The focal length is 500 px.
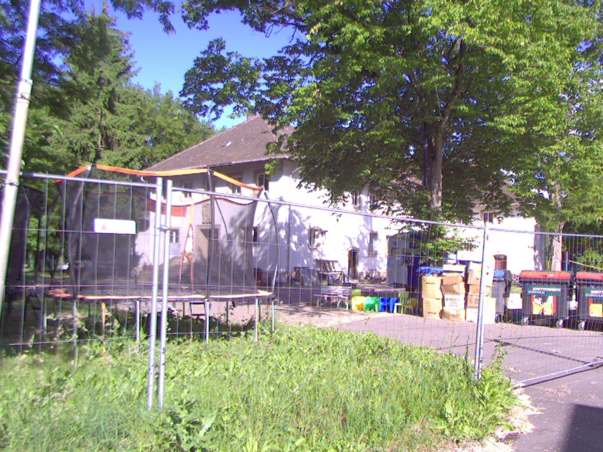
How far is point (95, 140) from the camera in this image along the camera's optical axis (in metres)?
36.6

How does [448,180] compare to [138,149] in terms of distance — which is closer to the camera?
[448,180]

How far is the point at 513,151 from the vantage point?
16742 millimetres

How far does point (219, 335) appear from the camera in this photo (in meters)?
8.25

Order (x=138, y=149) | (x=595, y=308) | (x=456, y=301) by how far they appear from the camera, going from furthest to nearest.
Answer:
(x=138, y=149) > (x=456, y=301) > (x=595, y=308)

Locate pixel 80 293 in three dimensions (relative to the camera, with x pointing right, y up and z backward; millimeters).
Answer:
(-2998, -887, -6898)

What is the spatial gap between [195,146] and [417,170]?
2308cm

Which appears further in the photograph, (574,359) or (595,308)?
(595,308)

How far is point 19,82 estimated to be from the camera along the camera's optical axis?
3051 millimetres

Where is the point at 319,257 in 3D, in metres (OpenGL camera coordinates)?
(1.23, -2.05, -33.88)

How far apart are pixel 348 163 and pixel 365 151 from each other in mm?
2126

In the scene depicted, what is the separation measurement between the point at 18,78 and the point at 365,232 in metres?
36.6

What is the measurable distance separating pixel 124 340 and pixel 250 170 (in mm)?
26007

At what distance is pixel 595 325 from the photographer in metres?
12.2

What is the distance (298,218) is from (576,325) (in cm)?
2170

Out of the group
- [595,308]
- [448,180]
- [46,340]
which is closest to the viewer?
[46,340]

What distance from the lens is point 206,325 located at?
837 centimetres

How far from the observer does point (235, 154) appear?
3231 cm

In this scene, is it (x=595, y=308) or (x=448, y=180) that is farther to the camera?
(x=448, y=180)

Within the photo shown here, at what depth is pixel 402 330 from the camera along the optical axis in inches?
420

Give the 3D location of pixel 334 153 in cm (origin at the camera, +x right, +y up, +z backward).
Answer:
(105, 218, -1571)

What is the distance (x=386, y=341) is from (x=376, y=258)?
33.2m

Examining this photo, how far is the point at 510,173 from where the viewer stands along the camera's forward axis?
15.2m
